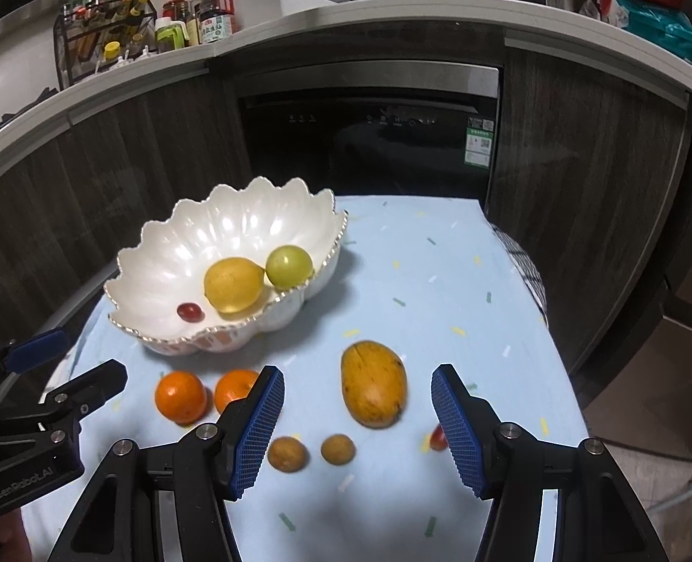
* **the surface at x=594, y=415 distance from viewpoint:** 0.459 m.
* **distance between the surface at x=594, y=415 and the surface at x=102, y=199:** 1.143 m.
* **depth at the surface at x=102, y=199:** 0.462 m.
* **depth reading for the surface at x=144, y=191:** 0.547 m.
